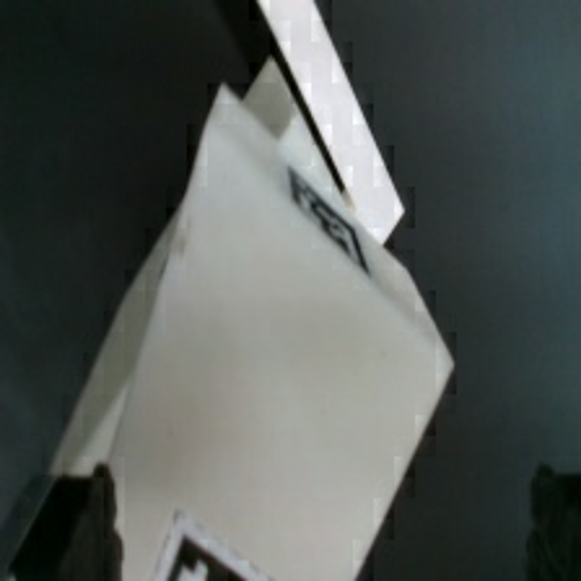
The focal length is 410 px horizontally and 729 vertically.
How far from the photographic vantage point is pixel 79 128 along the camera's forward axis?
232mm

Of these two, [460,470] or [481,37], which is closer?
[481,37]

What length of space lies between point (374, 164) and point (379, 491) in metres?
0.151

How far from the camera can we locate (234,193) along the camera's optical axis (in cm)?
7.6

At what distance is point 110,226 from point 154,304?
0.606ft

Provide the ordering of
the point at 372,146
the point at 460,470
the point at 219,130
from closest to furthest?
1. the point at 219,130
2. the point at 372,146
3. the point at 460,470

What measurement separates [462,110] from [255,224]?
0.702 ft

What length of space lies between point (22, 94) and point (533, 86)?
0.979ft

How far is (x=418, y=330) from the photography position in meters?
0.085

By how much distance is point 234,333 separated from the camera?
0.081 m

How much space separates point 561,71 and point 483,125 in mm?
51

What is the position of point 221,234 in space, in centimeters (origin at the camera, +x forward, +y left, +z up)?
(7.7, 1.4, 0.5)

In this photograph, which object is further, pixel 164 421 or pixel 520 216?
pixel 520 216

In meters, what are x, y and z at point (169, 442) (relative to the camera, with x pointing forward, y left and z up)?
(0.085, 0.026, -0.018)

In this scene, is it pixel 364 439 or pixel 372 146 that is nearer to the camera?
pixel 364 439

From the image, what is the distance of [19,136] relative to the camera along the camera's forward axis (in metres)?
0.230

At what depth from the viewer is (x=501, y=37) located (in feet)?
0.805

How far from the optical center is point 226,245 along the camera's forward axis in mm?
78

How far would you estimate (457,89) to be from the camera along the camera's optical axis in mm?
249

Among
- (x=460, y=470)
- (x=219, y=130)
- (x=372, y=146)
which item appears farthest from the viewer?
(x=460, y=470)

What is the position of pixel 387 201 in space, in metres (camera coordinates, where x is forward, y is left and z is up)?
(0.232, -0.053, 0.027)

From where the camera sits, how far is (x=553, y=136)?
261mm

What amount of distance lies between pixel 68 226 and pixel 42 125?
3.4cm
